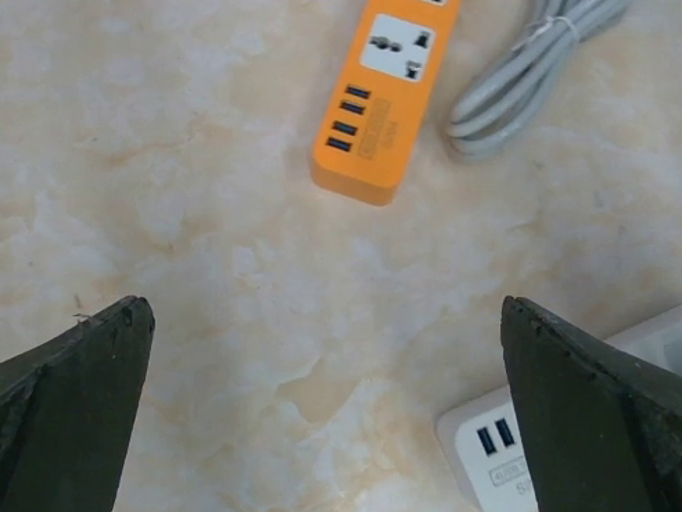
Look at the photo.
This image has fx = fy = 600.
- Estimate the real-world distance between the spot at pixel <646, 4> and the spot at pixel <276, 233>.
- Best guess: 10.6 inches.
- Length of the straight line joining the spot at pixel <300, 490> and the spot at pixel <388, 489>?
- Estimated: 1.7 inches.
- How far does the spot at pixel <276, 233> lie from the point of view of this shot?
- That's 12.8 inches.
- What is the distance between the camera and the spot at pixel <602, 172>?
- Around 13.5 inches.
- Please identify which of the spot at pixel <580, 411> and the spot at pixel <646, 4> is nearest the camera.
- The spot at pixel <580, 411>.
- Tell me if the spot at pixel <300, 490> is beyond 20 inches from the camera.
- No.
